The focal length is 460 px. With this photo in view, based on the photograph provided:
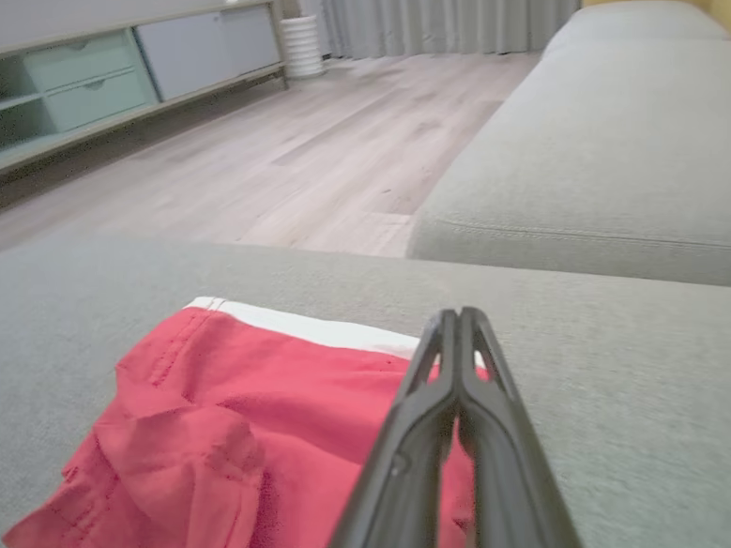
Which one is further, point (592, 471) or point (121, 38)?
point (121, 38)

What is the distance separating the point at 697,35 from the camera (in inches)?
44.49

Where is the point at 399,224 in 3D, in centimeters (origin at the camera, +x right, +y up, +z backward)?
(9.3, 13.3, -125.9)

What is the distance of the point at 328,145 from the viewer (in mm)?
1935

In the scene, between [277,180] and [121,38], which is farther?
[121,38]

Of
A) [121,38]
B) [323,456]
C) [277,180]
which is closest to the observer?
[323,456]

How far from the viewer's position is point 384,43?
3.636 m

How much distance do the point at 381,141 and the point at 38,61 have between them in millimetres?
1252

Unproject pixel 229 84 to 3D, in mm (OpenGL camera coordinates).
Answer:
(-706, 1003, -2640)

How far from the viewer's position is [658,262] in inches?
15.93

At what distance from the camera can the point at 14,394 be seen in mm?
314

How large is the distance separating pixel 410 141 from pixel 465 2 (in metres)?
2.043

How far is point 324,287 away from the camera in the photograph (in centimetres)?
35.5

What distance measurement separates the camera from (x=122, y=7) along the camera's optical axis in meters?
2.375

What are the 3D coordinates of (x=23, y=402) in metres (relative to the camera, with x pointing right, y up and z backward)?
(-0.199, -0.076, -0.305)

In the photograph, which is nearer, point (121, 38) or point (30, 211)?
point (30, 211)

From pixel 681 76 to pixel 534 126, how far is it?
0.361 metres

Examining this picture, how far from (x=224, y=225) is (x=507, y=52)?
2.740 metres

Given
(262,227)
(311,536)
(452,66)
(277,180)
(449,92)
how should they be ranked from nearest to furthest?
1. (311,536)
2. (262,227)
3. (277,180)
4. (449,92)
5. (452,66)

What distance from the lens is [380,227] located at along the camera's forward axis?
4.120ft

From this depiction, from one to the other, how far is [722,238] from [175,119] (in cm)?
282.0

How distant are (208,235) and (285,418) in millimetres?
1301

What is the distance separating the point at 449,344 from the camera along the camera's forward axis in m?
0.090
